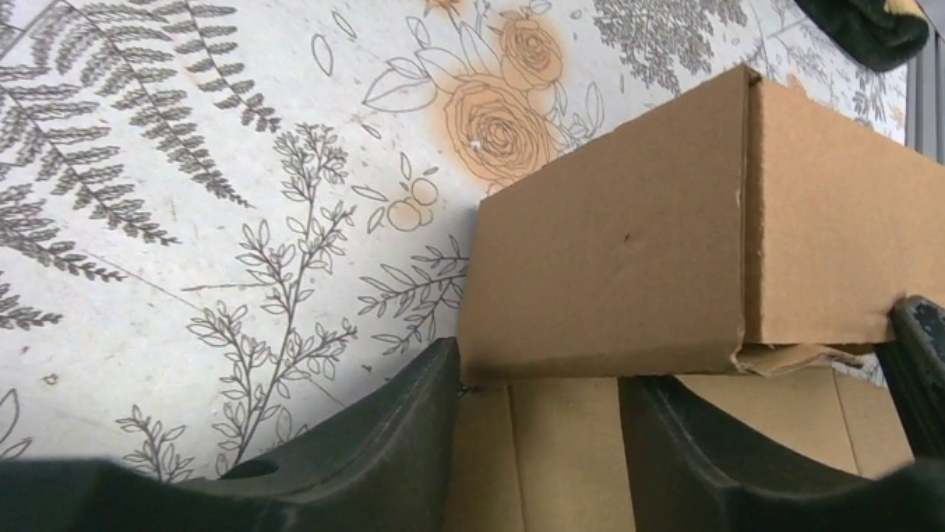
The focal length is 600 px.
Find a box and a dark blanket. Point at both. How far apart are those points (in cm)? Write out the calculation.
Box: pixel (718, 243), depth ≈ 10.1 cm
Dark blanket: pixel (861, 7), depth ≈ 36.5 cm
Gap across the image ≈ 22.9 cm
Depth gap = 36.5 − 10.1 = 26.4 cm
Total distance = √(gap across the image² + depth gap²) = √(22.9² + 26.4²) = 34.9 cm
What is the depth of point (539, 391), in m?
0.169
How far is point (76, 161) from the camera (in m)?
0.123
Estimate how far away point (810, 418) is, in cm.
24.6
